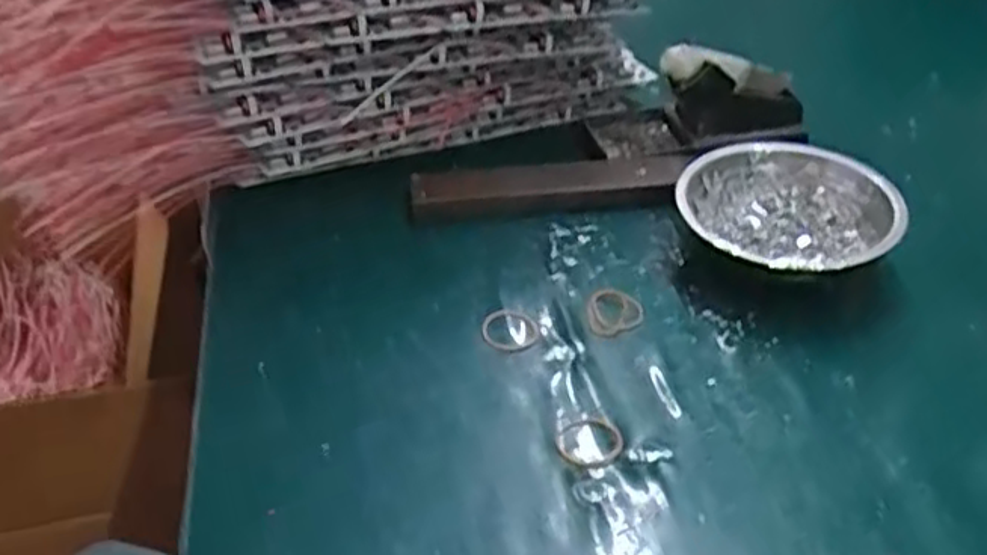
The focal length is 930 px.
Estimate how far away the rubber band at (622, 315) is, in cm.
52.5
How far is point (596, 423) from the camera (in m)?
0.45
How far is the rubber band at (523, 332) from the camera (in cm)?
51.5
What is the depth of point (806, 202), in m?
0.54
